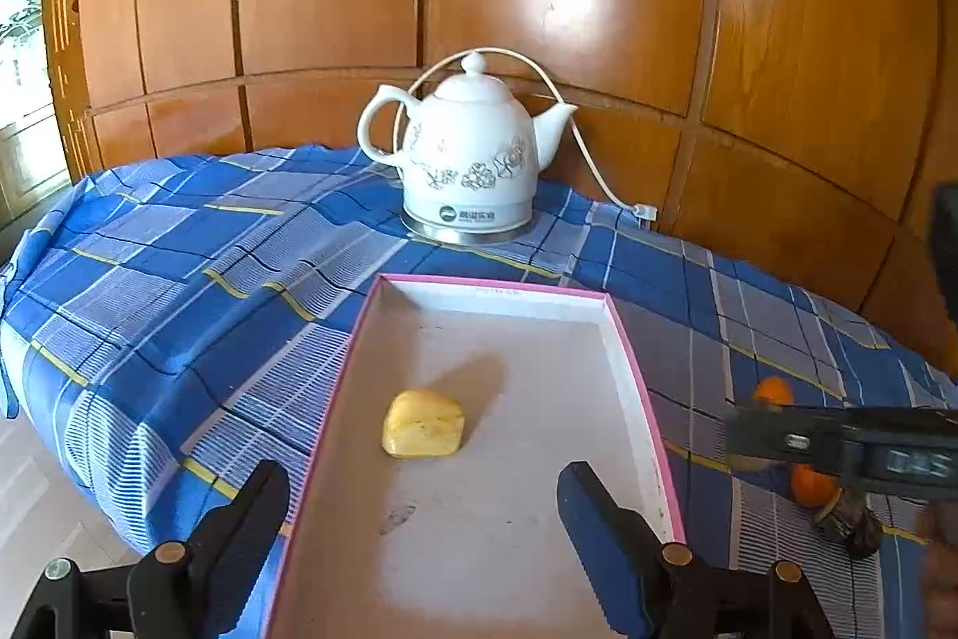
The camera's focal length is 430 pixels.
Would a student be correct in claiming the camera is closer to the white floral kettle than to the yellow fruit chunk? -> No.
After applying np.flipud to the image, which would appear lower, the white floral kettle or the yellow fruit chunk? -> The white floral kettle.
